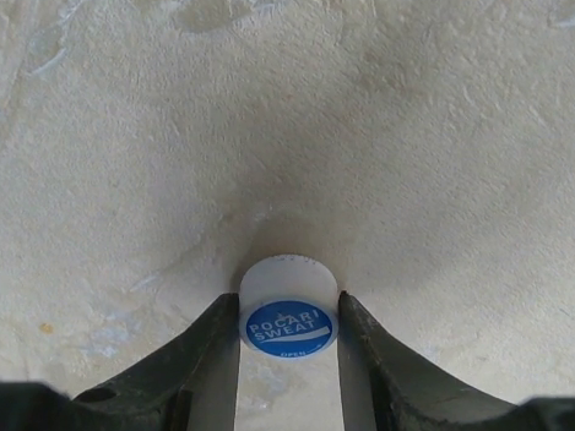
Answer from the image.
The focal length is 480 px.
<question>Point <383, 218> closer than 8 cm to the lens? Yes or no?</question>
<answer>No</answer>
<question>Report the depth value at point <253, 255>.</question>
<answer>The camera sees point <253, 255> at a depth of 14 cm.</answer>
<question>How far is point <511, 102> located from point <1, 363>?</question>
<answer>The distance from point <511, 102> to point <1, 363> is 19 cm.</answer>
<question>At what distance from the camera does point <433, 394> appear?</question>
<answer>The depth of point <433, 394> is 7 cm.</answer>
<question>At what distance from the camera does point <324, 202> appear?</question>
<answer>The camera is separated from point <324, 202> by 13 cm.</answer>
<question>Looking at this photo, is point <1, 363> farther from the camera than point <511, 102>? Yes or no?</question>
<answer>Yes</answer>
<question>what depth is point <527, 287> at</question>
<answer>Along the camera's viewing axis, point <527, 287> is 15 cm out.</answer>
